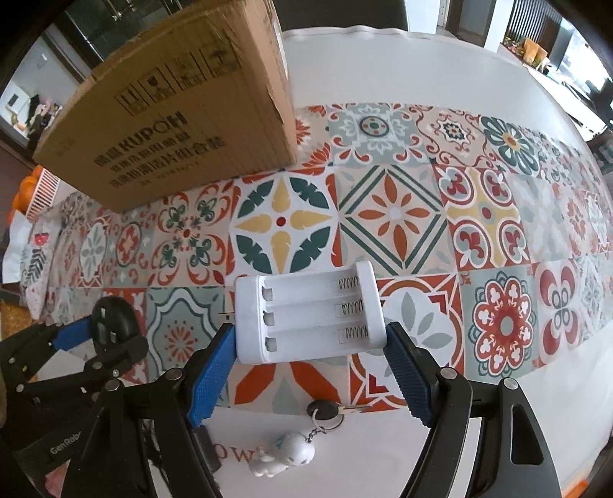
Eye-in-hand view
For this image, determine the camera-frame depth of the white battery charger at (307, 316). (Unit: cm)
Around 11.7 cm.
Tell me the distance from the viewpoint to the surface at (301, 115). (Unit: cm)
21.4 cm.
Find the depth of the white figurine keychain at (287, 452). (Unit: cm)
Roughly 11.7 cm.
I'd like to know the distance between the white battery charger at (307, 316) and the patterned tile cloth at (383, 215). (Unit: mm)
Somewhere around 105 mm.
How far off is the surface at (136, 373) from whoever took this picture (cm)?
The surface at (136, 373) sits about 16.9 cm away.
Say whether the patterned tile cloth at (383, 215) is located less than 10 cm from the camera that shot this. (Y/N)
N
